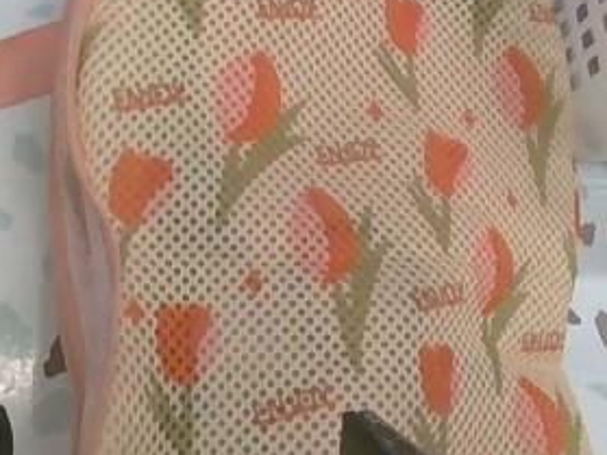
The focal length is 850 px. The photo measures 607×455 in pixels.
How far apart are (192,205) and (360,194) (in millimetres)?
54

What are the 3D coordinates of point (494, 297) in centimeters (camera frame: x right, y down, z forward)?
(6.0, 2.2, 27.5)

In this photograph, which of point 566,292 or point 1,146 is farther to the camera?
point 566,292

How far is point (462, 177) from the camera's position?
28.2 cm

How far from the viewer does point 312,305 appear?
0.23 metres

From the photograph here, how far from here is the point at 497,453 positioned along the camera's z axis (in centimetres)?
25.5

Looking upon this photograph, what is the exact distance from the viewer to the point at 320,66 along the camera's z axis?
0.26 meters

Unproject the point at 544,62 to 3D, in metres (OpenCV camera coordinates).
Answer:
(0.085, -0.058, 0.316)

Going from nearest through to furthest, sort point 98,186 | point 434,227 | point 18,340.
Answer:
point 98,186, point 18,340, point 434,227

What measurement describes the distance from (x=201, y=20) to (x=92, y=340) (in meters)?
0.10

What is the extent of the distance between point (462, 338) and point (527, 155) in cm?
7.9

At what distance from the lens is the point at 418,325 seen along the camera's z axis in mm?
251

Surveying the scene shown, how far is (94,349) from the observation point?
8.34 inches

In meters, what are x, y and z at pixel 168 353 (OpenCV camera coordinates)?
(-0.034, 0.032, 0.213)

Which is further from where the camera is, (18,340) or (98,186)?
(18,340)

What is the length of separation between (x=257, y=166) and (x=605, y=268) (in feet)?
0.60

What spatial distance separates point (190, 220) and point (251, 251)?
19 mm

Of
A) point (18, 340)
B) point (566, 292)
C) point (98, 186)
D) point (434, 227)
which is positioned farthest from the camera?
point (566, 292)

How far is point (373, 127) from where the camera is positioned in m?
0.27

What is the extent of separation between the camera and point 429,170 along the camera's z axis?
0.902 feet

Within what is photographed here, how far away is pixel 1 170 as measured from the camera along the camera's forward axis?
25.6 centimetres

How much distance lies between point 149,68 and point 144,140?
2.1 centimetres
